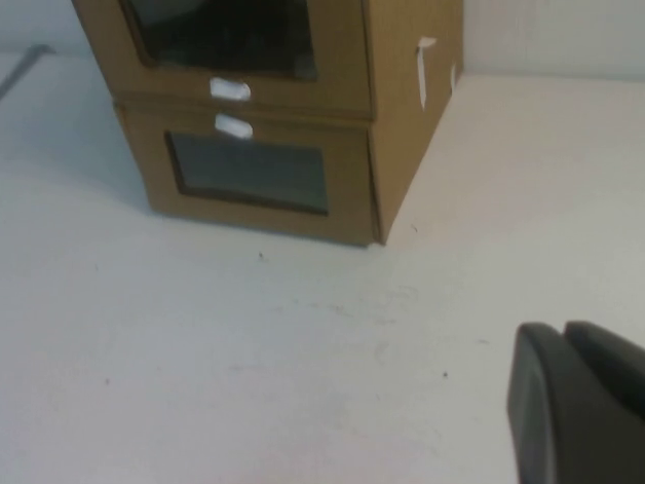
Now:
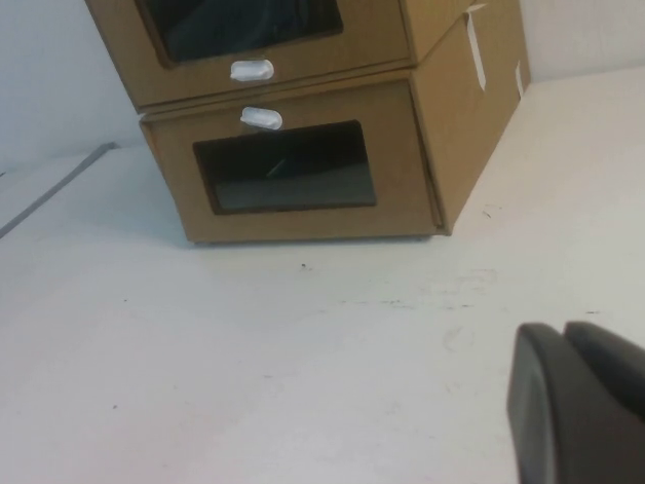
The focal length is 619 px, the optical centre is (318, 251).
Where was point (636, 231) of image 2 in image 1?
[526, 268]
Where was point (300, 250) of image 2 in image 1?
[255, 235]
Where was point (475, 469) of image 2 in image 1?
[390, 467]
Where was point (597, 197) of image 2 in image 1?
[502, 225]
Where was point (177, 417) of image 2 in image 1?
[160, 398]
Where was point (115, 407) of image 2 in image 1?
[104, 382]
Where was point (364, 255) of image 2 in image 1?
[312, 252]
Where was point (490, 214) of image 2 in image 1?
[418, 226]
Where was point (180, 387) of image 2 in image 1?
[159, 369]
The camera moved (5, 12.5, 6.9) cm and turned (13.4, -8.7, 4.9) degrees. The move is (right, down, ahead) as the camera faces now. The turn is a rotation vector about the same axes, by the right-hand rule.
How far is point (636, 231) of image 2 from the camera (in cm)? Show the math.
In image 1: (526, 268)
Lens distortion: small
Without the rotation = (526, 268) rotated by (-13.4, 8.7, -4.9) degrees = (654, 399)
Shift in y = 399 - 231 = 168 px
Pixels from centre = 399 - 251 = 148 px
Depth = (focal length × move down - pixels from centre × move ahead) / shift = (619 × 12.5 - 148 × 6.9) / 168 = (7737.5 - 1021.2) / 168 = 6716.3 / 168 = 40.0 cm
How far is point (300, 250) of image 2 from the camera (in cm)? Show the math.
In image 1: (255, 235)
Lens distortion: small
Without the rotation = (255, 235) rotated by (-13.4, 8.7, -4.9) degrees = (354, 383)
Shift in y = 383 - 250 = 133 px
Pixels from centre = 383 - 251 = 132 px
Depth = (focal length × move down - pixels from centre × move ahead) / shift = (619 × 12.5 - 132 × 6.9) / 133 = (7737.5 - 910.8) / 133 = 6826.7 / 133 = 51.3 cm
